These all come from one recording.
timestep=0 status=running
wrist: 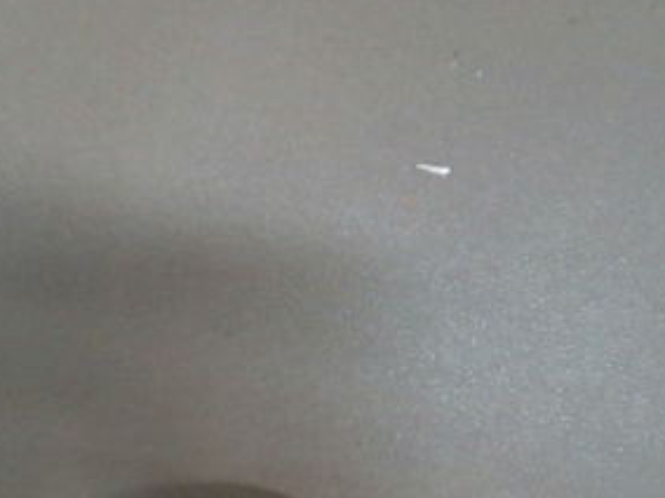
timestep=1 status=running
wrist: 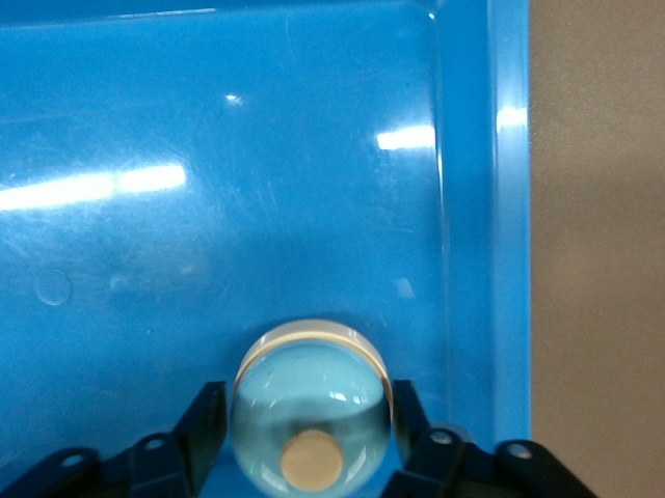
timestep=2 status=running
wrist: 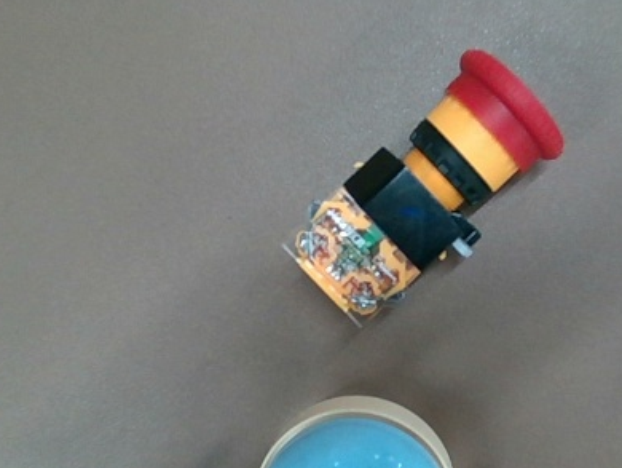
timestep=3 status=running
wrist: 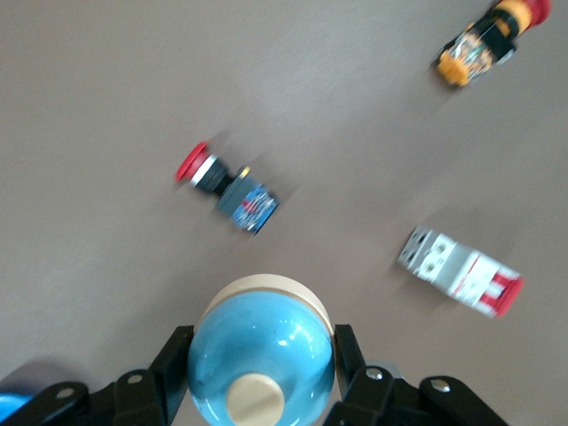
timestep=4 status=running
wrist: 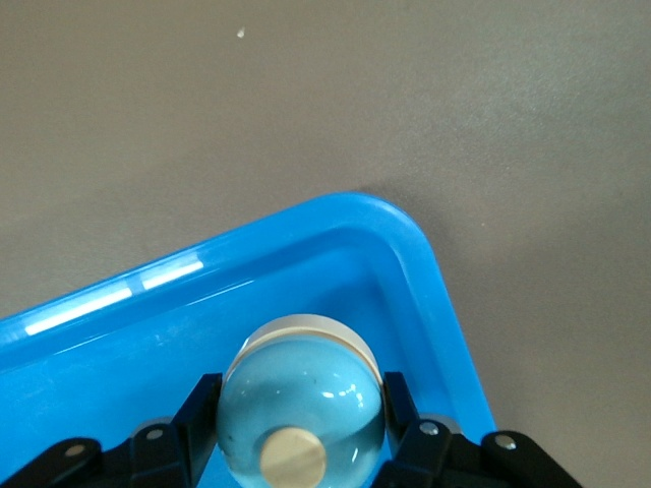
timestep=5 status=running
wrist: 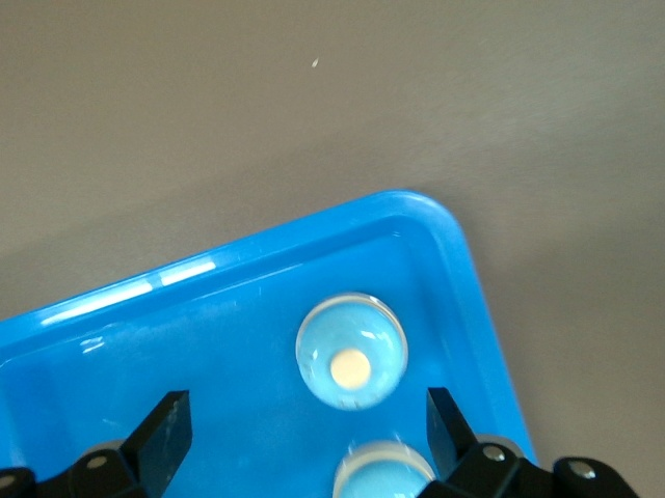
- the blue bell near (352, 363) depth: 206 mm
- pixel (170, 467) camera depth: 131 mm
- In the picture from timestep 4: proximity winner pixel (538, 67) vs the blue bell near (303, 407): the blue bell near (303, 407)
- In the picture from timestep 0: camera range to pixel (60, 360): 177 mm
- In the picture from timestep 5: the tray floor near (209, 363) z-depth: 254 mm
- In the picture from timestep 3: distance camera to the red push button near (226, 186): 268 mm
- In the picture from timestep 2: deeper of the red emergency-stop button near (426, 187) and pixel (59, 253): pixel (59, 253)
